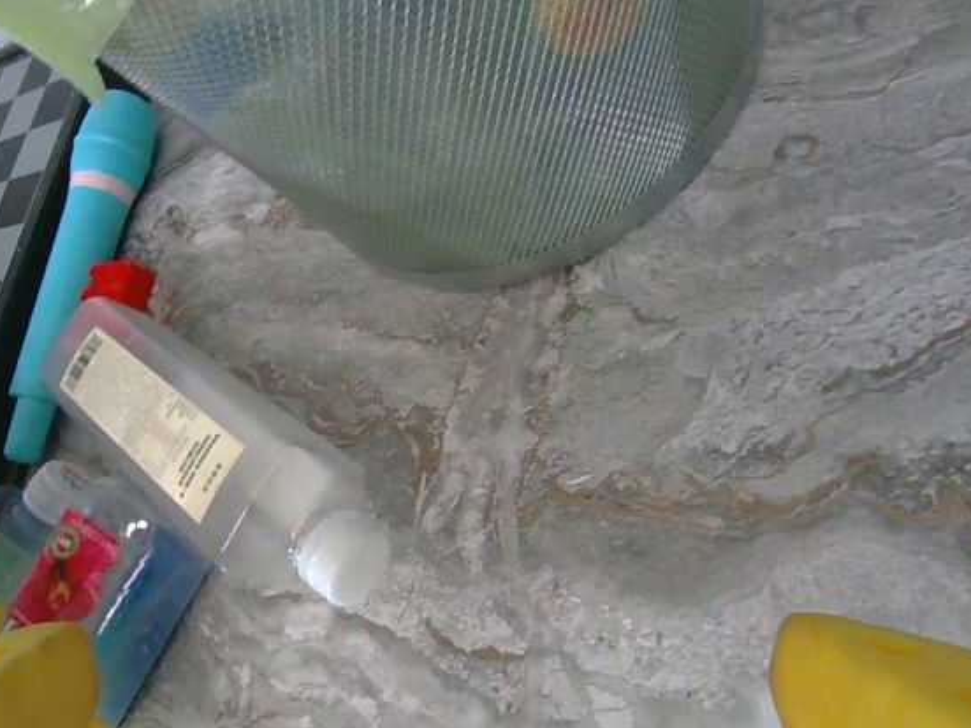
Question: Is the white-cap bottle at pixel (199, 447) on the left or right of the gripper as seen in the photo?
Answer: left

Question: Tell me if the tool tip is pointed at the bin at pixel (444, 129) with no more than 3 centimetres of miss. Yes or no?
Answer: no

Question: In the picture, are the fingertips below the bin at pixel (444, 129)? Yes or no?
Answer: yes

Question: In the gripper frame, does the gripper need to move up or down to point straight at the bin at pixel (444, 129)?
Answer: up

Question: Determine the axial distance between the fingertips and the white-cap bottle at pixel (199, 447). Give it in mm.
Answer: 156 millimetres

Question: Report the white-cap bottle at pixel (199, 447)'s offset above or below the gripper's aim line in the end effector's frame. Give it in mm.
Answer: 57 millimetres down

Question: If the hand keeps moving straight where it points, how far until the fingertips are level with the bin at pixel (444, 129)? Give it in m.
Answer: 0.14 metres

